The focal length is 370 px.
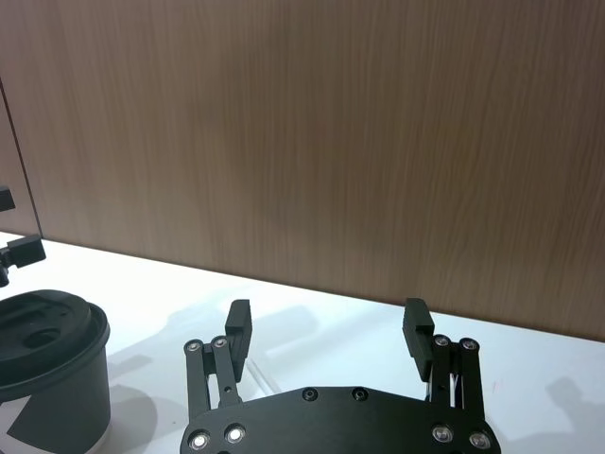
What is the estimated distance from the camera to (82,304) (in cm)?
25.7

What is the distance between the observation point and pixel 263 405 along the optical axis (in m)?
0.110

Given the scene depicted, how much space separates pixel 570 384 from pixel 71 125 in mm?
661

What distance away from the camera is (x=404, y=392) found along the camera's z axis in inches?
12.78

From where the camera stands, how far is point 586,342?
388 mm

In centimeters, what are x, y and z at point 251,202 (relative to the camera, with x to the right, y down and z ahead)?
(-6.5, -3.0, 46.5)

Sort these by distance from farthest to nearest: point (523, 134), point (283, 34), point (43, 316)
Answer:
point (283, 34), point (523, 134), point (43, 316)

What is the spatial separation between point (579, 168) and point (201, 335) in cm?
40.4

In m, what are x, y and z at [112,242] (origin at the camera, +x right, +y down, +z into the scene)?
(-0.297, 0.024, 0.573)

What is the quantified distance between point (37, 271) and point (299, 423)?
562 mm

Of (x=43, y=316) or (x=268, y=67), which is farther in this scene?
(x=268, y=67)

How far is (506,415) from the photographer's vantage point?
0.304m

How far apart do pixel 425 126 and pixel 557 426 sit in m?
0.283

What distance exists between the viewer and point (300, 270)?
1.572 ft

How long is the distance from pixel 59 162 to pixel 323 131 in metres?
0.413

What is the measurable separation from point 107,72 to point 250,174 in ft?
0.741

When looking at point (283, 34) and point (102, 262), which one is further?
point (102, 262)

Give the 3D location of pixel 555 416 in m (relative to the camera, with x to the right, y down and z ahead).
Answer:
(0.208, 0.157, 0.305)

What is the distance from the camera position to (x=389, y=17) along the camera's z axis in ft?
1.126

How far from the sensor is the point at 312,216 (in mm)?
445

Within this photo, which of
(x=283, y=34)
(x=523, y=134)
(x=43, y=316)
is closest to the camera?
(x=43, y=316)

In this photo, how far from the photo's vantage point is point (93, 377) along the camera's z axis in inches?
9.68

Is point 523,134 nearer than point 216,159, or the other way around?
point 523,134
